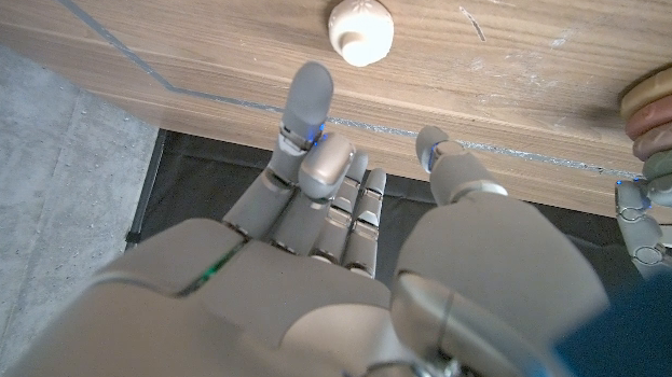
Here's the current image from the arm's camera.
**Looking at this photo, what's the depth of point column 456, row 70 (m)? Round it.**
~0.22 metres

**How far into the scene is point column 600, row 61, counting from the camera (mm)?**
~178 millimetres

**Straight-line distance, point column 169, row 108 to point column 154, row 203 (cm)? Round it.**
~28 centimetres

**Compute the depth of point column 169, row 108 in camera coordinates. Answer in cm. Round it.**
~47 centimetres

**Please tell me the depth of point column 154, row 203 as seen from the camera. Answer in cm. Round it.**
~62 centimetres

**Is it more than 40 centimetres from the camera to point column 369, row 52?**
No

